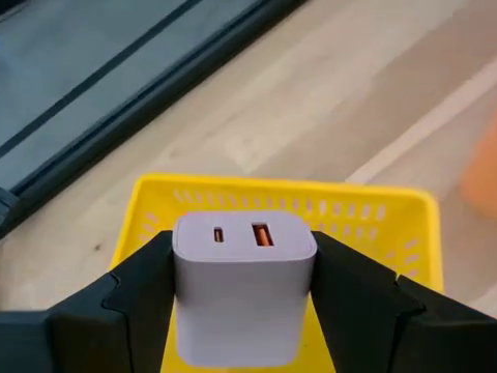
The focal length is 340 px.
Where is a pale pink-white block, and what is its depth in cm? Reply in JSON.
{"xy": [242, 280], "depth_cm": 9.1}
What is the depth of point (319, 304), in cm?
9.9
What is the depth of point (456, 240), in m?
0.190
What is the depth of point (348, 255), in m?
0.087
